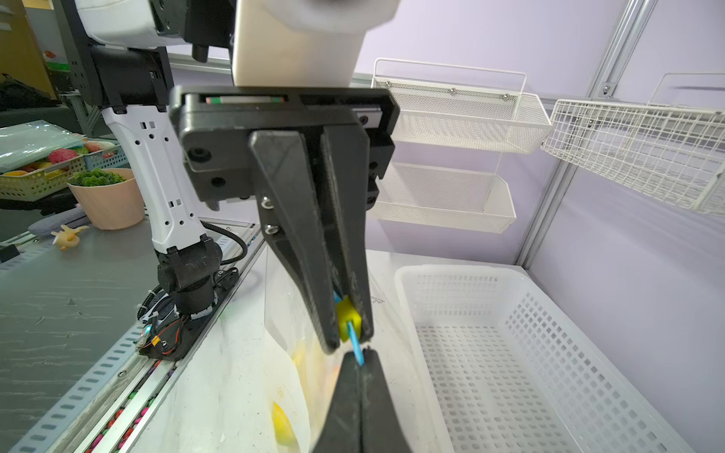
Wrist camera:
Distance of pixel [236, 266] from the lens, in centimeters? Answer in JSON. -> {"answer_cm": 60.2}
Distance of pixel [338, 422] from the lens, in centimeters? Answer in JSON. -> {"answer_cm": 6.3}
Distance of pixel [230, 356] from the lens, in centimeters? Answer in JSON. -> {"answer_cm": 41.4}
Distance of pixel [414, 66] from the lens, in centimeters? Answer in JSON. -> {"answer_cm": 55.1}
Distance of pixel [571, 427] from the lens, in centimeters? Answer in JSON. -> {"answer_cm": 35.6}
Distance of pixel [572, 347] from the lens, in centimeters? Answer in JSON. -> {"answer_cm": 38.3}
